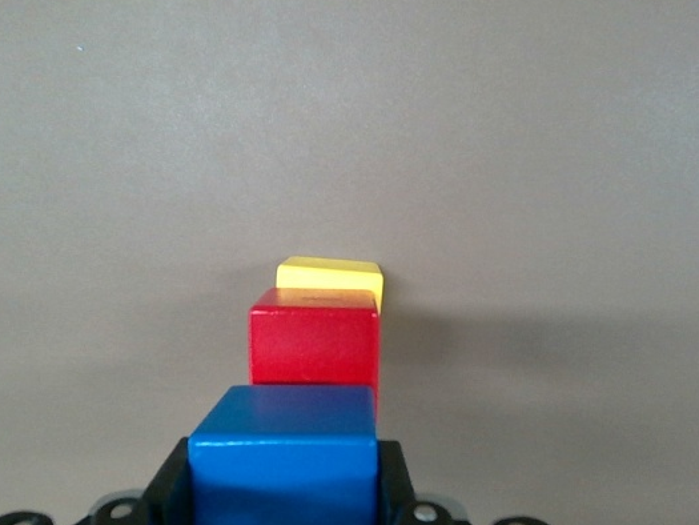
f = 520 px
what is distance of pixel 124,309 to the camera It's about 29.4 cm away.
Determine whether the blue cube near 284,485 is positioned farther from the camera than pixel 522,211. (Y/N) N
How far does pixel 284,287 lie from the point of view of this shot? Looks like 23.6 cm.
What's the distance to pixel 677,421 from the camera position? Roughly 29.6 cm.
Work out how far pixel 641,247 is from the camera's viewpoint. Roughly 28.5 cm from the viewpoint.
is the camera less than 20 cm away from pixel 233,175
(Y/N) N
